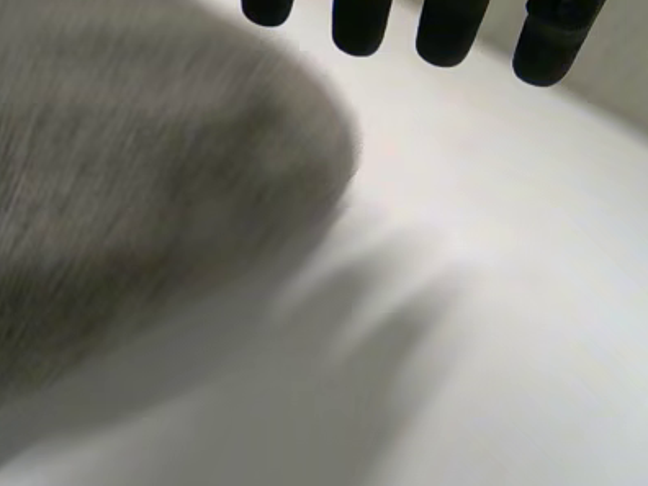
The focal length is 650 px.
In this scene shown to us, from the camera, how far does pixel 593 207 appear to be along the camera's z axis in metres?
0.373

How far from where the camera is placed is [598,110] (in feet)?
1.816

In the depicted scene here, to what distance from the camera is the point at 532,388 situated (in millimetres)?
224

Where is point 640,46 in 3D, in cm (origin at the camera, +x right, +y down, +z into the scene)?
(25.7, -16.0, 57.1)

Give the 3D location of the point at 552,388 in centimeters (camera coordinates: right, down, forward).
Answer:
(7.7, 5.0, 22.8)

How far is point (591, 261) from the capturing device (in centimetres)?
31.6

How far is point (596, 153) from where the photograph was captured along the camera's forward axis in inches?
17.72

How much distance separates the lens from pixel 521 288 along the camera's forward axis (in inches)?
10.66

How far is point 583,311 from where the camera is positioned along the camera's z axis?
0.276 m

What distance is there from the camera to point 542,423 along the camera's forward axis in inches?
8.36

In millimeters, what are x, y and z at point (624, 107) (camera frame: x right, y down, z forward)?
(253, -115, 590)

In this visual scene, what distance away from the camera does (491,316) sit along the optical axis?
248 mm
